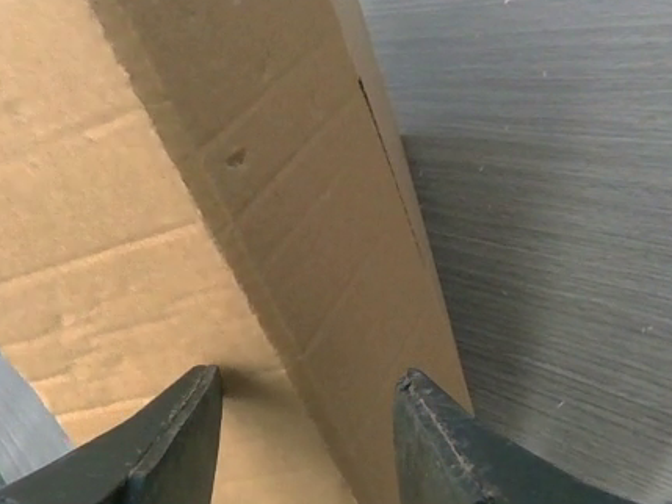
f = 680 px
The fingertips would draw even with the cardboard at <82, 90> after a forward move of 2.3 cm.
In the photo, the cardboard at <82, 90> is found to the left of the gripper.
